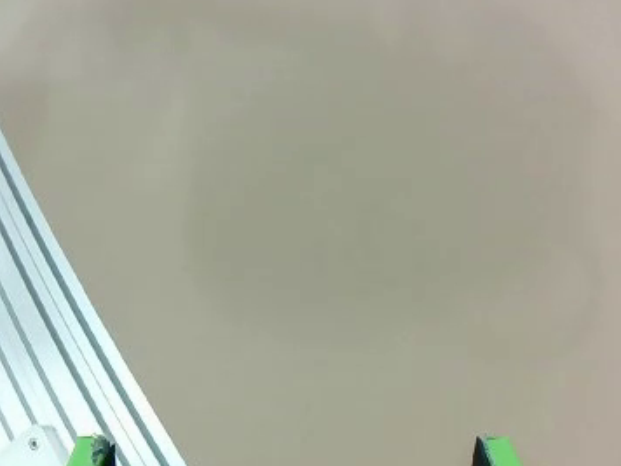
Question: Compared with the spot at pixel (245, 168), is the spot at pixel (82, 335) farther from the camera? Yes or no?
Answer: Yes.

Question: Which one is less deep in the scene, the spot at pixel (618, 444) or the spot at pixel (203, 0)?
Answer: The spot at pixel (618, 444).

Question: distance from camera to the spot at pixel (290, 332)?
Answer: Around 325 millimeters.

